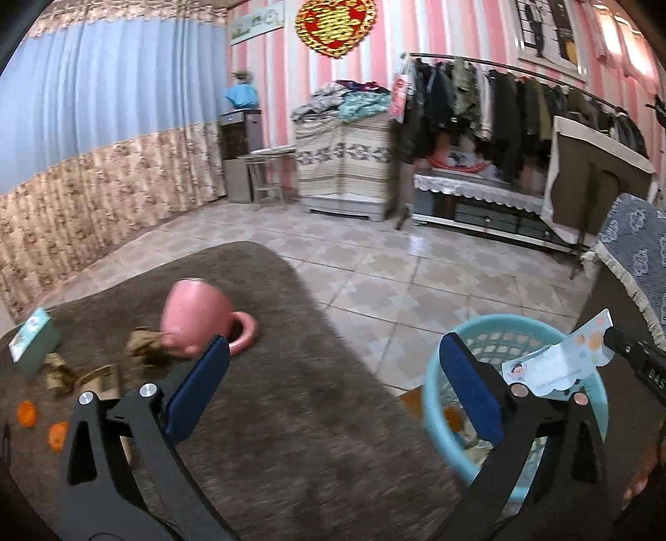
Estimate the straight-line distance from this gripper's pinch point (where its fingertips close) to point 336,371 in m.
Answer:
0.124

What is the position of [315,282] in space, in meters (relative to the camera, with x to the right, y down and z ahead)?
(-0.087, 0.087, 1.271)

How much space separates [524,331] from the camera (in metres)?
0.273

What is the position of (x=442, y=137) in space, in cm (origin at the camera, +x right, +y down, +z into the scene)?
(88.0, -103.1, 175.6)

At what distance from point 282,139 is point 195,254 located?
2.447 meters

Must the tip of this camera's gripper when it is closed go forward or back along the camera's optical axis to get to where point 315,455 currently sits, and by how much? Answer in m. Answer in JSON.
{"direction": "forward", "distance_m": 0.027}

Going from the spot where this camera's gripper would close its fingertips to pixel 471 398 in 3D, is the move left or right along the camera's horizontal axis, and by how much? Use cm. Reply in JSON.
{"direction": "right", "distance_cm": 4.9}

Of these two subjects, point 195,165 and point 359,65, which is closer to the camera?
point 359,65

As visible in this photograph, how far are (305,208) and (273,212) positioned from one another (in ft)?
0.971

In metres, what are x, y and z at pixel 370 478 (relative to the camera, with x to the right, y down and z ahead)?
(0.027, 0.154, 0.137)

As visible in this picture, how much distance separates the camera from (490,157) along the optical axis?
56.74 inches

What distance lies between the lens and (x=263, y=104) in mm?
2335

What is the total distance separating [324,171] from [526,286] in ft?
5.372

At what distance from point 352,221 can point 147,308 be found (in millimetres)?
1807

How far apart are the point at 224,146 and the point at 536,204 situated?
2999 millimetres

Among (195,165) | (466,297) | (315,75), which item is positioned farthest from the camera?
(195,165)

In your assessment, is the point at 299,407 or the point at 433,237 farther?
the point at 433,237

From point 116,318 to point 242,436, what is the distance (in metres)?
0.273

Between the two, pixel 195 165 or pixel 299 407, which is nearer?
pixel 299 407

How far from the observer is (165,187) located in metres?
2.118

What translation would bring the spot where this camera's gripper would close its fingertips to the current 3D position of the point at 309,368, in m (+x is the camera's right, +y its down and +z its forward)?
(-0.023, 0.065, 0.103)

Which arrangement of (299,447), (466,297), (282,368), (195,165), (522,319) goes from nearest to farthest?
(299,447) → (282,368) → (522,319) → (466,297) → (195,165)

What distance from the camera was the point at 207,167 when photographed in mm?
2474

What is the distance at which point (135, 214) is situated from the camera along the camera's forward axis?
1897 millimetres

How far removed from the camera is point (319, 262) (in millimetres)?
1452

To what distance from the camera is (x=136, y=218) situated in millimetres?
1928

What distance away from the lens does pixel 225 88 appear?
227.9 cm
